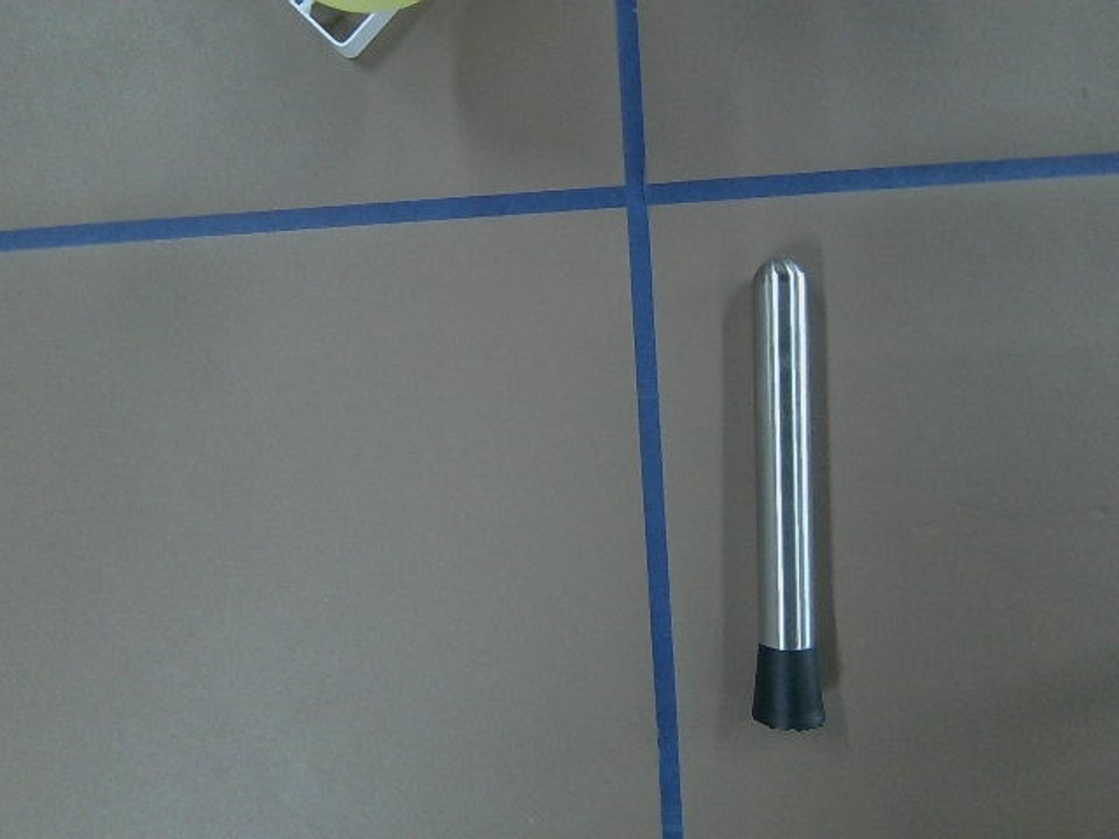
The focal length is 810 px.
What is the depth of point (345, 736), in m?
0.396
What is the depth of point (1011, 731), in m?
0.385
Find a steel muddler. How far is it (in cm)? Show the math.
Pixel: (785, 507)
Endpoints: (788, 259), (788, 729)
Apparent size = 729 - 259 = 470 px
Physical size ≈ 21.0 cm
Distance = focal length · physical size / apparent size = 810 · 21.0 / 470 = 36.2 cm
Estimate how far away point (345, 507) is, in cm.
39.0
